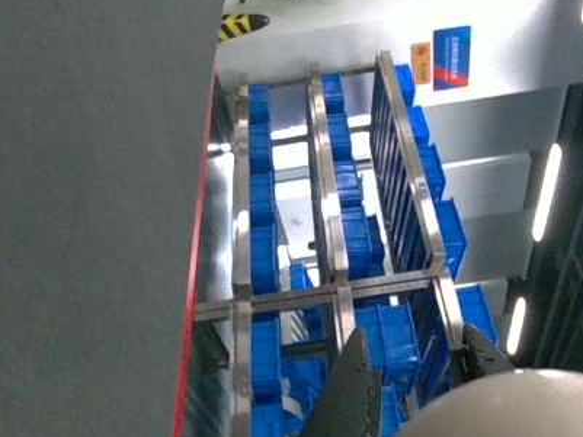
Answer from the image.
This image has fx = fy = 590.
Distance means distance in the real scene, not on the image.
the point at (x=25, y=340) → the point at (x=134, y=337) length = 7 inches.
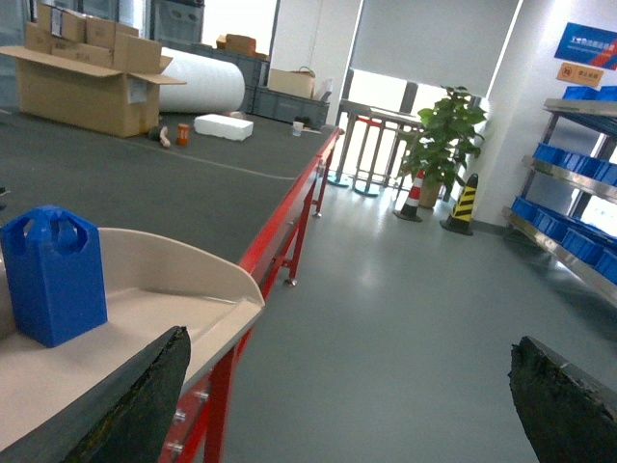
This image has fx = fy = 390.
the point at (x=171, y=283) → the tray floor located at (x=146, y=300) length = 1 inch.
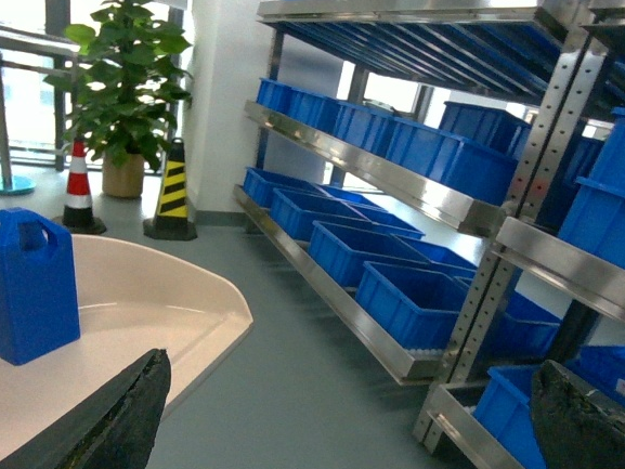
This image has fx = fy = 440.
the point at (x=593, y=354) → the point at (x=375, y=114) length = 46 inches.
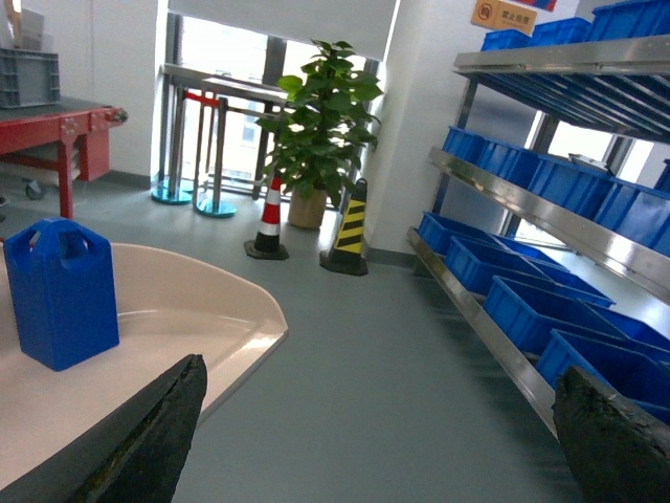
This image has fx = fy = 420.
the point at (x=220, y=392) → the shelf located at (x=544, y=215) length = 63 inches.
